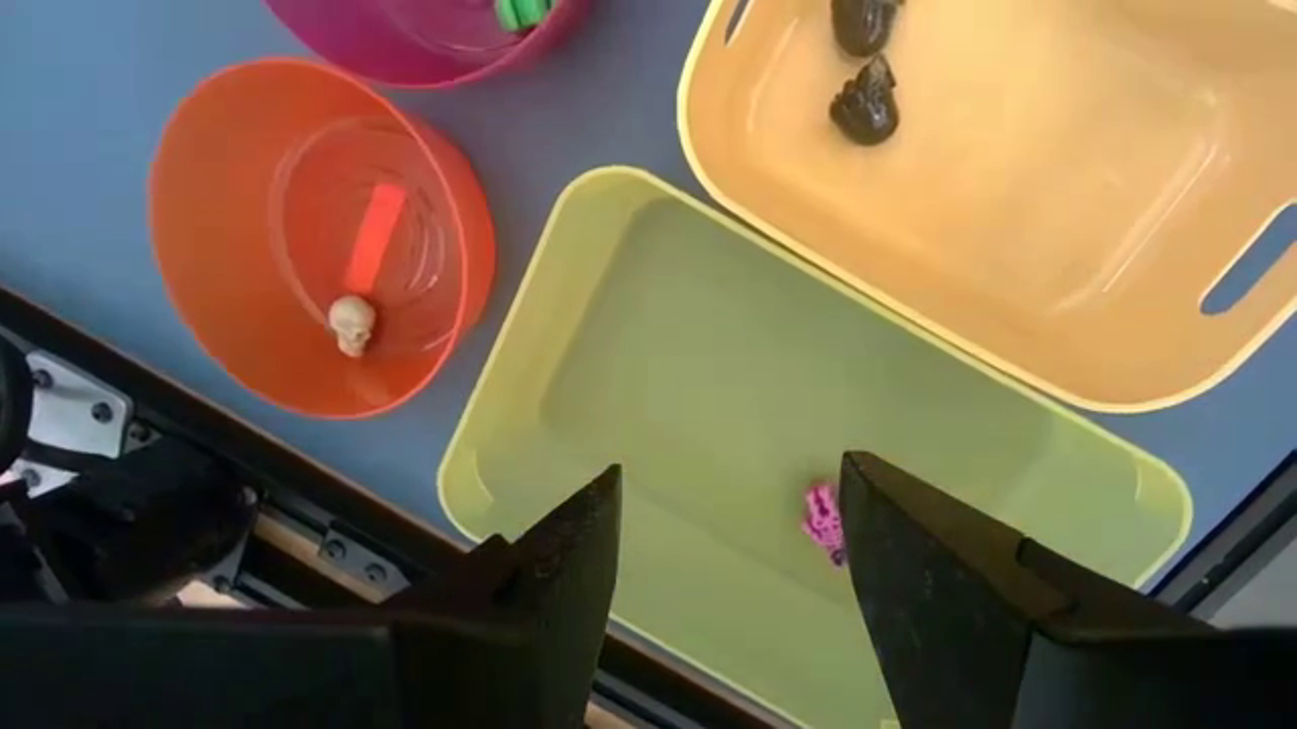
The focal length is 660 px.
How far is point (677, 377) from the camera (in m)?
0.25
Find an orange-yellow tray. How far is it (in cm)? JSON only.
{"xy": [1054, 203], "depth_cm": 20.8}
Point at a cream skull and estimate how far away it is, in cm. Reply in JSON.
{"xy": [353, 320], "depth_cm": 25.7}
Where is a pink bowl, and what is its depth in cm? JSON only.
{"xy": [438, 31], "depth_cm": 22.8}
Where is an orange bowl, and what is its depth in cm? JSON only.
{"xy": [323, 231], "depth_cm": 26.2}
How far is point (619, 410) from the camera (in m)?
0.26
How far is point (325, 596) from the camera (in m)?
0.30
